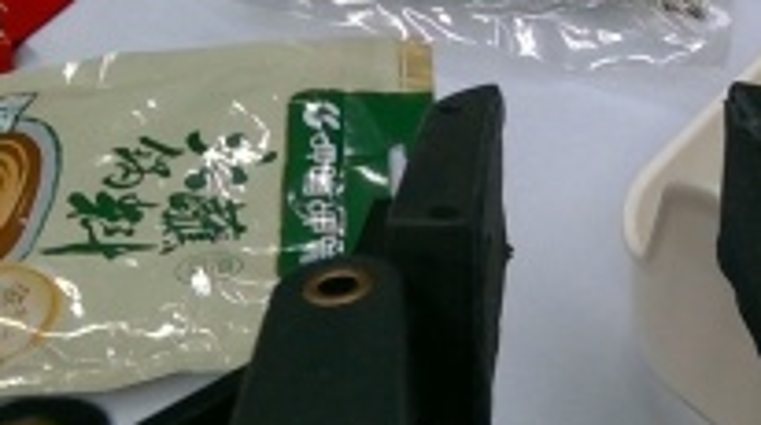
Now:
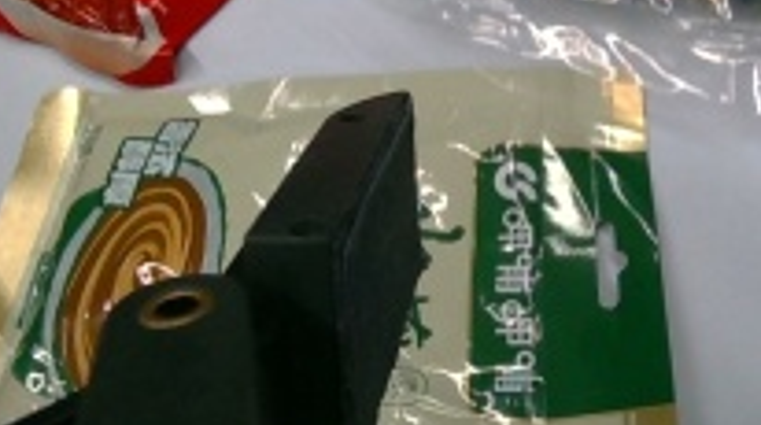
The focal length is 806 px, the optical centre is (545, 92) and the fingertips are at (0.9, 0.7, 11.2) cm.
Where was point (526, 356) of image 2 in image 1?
[329, 240]
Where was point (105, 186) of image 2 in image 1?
out of view
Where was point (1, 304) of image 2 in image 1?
out of view
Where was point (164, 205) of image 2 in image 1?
[1, 153]
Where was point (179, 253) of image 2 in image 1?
[15, 186]
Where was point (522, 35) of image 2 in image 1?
[328, 9]
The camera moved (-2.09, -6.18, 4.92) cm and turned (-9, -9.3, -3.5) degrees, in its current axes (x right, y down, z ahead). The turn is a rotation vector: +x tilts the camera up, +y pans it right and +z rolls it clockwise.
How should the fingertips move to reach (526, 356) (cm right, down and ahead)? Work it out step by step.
Same point in image 1: (329, 240)
Lens distortion: small
With the camera's turn undone = (329, 240) rotated by (9, 9.3, 3.5) degrees = (462, 100)
Disparity in y = 100 − 356 = -256 px
Pixels from centre = 100 − 92 = 8 px
Depth = (focal length × move down − pixels from centre × move ahead) ÷ disparity = (806 × (-6.18) − 8 × 4.92) ÷ (-256) = (-4981.08 − 39.36) ÷ (-256) = -5020.44 ÷ (-256) = 19.6 cm
Right of the camera = (x − centre x) × depth ÷ focal length = (526 − 545) × 19.6 ÷ 806 = -0.5 cm
Down from the camera = (y − centre y) × depth ÷ focal length = (356 − 92) × 19.6 ÷ 806 = 6.4 cm
Offset = (right, down, depth) − fingertips = (-0.5, 6.4, 19.6) − (0.9, 0.7, 11.2) = (-1.4, 5.7, 8.4) cm
Would the fingertips close on that exact spot? no
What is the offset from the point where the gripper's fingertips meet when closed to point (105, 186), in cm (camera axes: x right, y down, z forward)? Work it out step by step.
Same point in image 1: out of view, so can't triangulate
Depth ≈ 22.5 cm
Right of the camera = (x − centre x) × depth ÷ focal length = (105 − 545) × 22.5 ÷ 806 = -12.3 cm
Down from the camera = (y − centre y) × depth ÷ focal length = (186 − 92) × 22.5 ÷ 806 = 2.6 cm
Offset = (right, down, depth) − fingertips = (-12.3, 2.6, 22.5) − (0.9, 0.7, 11.2) = (-13.2, 1.9, 11.3) cm
Would the fingertips close on that exact spot? no
